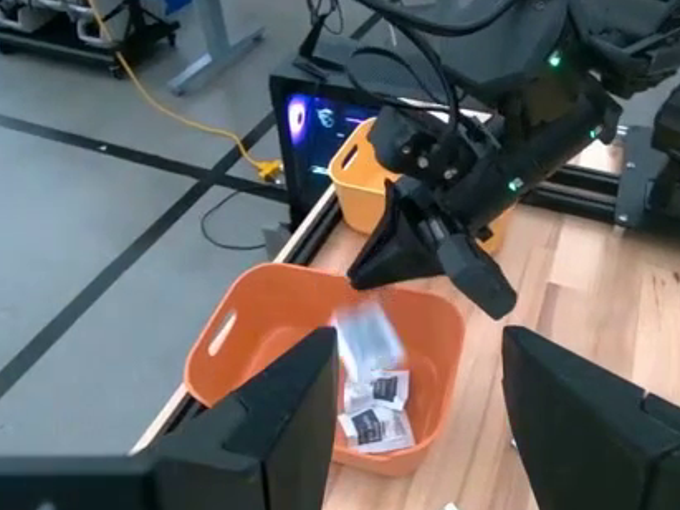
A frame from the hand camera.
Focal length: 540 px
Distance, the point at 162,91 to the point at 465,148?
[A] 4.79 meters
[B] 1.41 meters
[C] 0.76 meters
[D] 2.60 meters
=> [D]
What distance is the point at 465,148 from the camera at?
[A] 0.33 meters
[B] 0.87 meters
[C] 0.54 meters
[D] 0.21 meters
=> [A]
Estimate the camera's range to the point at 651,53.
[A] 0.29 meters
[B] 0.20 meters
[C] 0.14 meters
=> [A]
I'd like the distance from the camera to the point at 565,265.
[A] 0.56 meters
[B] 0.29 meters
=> [A]
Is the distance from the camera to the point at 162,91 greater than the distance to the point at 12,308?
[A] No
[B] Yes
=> [B]
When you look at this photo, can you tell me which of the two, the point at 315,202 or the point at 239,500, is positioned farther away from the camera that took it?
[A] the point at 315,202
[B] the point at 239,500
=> [A]
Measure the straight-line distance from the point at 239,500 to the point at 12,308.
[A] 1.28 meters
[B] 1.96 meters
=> [B]
